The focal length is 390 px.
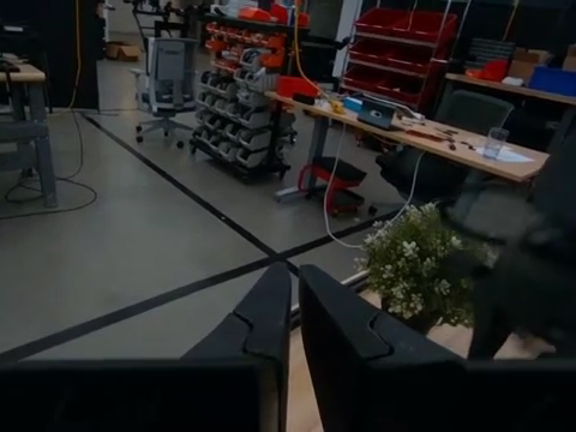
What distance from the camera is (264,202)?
324.9 cm

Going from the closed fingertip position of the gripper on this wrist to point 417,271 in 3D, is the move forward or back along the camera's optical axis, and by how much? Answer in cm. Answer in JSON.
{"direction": "forward", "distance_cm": 40.6}

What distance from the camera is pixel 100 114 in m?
4.821

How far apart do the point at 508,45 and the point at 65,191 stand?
15.399ft

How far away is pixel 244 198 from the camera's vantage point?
3263mm

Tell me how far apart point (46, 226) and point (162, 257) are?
84.7 centimetres

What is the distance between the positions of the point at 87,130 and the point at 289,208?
264.4 cm

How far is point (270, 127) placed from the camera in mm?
3544

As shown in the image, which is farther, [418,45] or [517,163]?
[418,45]

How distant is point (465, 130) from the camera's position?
2.845 metres

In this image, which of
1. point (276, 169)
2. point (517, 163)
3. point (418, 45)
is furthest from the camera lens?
point (418, 45)

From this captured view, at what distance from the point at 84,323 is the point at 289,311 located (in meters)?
1.998

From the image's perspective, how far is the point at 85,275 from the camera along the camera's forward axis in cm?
206.3

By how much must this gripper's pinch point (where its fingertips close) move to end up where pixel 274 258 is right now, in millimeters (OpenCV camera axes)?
(-97, 257, 2413)

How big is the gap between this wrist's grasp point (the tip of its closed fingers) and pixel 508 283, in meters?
0.267

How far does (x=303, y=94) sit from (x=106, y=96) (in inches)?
138.47

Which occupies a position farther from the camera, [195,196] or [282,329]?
[195,196]

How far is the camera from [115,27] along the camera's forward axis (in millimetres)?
5761

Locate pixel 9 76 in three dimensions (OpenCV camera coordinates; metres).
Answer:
(-1.640, -0.822, 2.151)

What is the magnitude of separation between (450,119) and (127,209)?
2.493m

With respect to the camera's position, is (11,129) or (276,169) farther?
(276,169)

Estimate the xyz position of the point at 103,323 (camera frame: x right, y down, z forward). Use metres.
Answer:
(-0.881, 0.514, 1.783)

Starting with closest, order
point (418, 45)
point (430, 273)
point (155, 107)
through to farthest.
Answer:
point (430, 273) → point (155, 107) → point (418, 45)

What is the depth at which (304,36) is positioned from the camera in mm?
3339

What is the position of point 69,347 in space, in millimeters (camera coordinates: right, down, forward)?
(-963, 578, 1623)

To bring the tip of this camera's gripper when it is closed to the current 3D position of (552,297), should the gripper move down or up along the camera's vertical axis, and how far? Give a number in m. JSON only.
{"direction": "down", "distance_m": 0.036}

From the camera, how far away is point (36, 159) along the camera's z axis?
258.9 cm
